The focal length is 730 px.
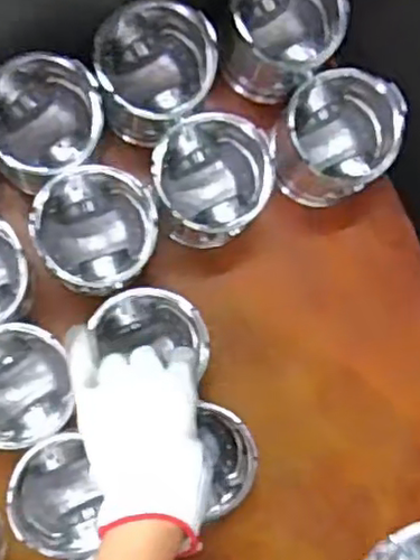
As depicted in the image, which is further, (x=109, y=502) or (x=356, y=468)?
(x=356, y=468)

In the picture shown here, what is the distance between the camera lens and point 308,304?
641 millimetres

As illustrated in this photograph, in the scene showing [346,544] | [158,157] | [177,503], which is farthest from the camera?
[346,544]

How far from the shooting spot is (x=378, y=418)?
2.065ft

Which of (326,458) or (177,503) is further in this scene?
(326,458)

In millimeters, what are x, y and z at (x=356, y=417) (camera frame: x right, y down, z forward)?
(128, 120, 631)

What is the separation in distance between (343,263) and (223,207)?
13.2cm

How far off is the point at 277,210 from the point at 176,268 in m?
0.103

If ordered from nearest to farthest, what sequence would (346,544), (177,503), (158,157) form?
(177,503) < (158,157) < (346,544)

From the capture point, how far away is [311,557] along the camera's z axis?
2.023 ft

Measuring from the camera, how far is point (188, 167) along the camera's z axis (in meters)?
0.593

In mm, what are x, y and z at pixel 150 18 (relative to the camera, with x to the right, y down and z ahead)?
(-46, -200, 580)

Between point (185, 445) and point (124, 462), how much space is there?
41mm

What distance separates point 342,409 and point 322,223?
16.4 centimetres

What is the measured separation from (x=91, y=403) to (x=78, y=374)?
0.075ft

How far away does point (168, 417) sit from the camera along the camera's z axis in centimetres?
47.7

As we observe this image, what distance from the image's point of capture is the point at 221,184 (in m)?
0.621

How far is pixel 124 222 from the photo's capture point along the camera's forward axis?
1.965ft

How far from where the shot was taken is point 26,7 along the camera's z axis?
0.553 metres

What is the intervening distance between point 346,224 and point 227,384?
17.5 cm

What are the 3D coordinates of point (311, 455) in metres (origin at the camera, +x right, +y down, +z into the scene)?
(0.090, 0.154, 0.630)

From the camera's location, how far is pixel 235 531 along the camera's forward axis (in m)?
0.621

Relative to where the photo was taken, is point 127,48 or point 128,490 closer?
point 128,490
